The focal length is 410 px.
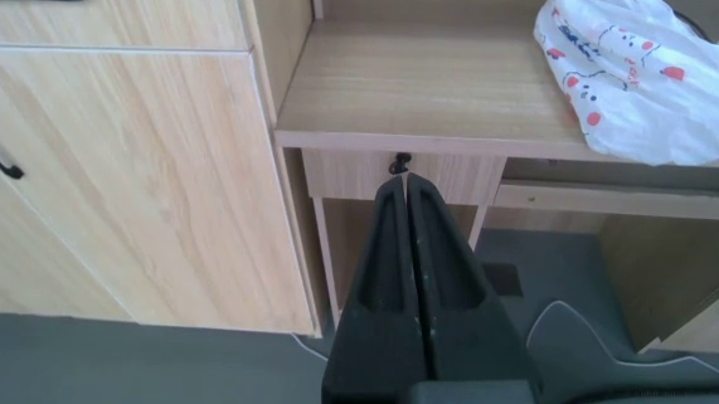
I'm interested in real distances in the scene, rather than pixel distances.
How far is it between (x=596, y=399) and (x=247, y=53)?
1.105 m

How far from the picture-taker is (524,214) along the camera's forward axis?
1273mm

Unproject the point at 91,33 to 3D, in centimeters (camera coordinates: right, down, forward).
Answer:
(-31.5, -19.9, 48.7)

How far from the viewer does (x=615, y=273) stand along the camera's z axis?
1.157m

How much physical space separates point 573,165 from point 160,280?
0.835 meters

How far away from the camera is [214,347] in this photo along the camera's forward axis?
42.17 inches

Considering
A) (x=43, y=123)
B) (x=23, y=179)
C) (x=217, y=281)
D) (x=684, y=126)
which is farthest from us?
(x=217, y=281)

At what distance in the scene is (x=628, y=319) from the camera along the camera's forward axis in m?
1.097

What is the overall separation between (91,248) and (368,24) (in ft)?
2.267

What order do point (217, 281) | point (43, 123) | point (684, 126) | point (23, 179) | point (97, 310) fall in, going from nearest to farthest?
point (684, 126), point (43, 123), point (23, 179), point (217, 281), point (97, 310)

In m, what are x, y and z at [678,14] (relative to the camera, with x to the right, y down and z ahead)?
(0.614, -0.362, 0.789)

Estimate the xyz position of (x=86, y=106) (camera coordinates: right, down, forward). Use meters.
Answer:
(-0.372, -0.130, 0.561)

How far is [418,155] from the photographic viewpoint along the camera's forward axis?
61.1 centimetres

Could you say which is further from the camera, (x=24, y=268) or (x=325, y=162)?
(x=24, y=268)

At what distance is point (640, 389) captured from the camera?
1.013m

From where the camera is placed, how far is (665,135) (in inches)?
20.03

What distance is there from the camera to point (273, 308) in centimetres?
95.2

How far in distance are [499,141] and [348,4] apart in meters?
0.455

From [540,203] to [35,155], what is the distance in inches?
31.44

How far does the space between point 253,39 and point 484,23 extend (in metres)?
0.473

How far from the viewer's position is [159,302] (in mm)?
953

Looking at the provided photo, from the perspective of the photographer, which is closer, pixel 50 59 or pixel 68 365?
pixel 50 59

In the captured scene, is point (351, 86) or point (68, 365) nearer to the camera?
point (351, 86)
